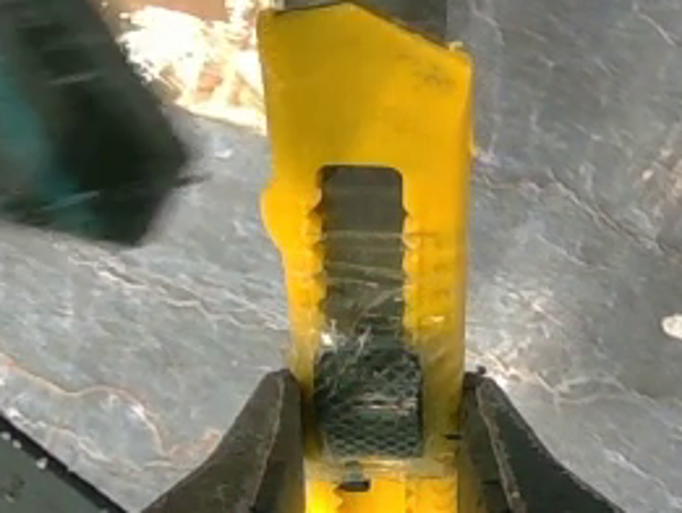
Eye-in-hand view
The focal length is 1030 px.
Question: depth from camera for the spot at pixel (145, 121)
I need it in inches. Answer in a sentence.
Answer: The camera sees the spot at pixel (145, 121) at a depth of 3.3 inches.

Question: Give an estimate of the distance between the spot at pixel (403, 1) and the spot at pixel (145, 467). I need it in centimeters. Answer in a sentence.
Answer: The vector from the spot at pixel (403, 1) to the spot at pixel (145, 467) has a length of 22.9 centimeters.

